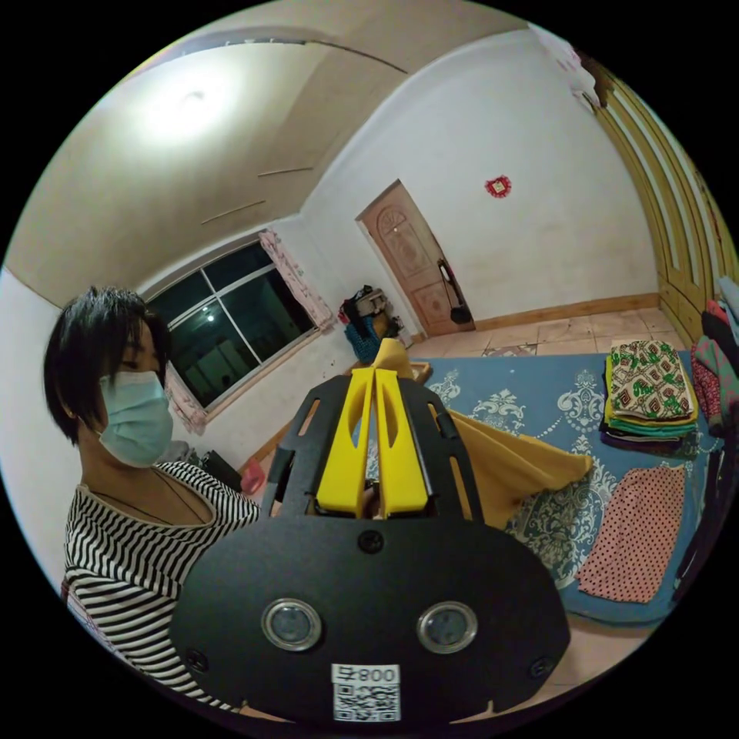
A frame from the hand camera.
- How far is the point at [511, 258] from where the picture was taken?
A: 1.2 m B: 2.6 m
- B
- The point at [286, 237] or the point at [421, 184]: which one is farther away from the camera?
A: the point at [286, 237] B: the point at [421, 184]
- A
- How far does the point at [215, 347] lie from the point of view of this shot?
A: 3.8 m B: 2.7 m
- A
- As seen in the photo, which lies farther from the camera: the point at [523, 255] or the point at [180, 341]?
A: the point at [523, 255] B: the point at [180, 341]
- B
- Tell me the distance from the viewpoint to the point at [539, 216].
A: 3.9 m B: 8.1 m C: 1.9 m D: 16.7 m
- C
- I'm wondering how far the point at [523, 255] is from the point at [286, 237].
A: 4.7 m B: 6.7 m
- A
